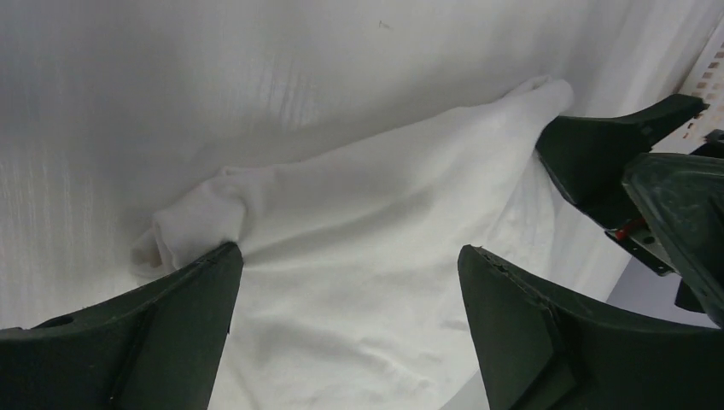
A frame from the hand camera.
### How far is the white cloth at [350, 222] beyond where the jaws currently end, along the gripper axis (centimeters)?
The white cloth at [350, 222] is 2.5 centimeters ahead.

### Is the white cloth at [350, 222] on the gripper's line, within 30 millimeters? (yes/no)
Yes.

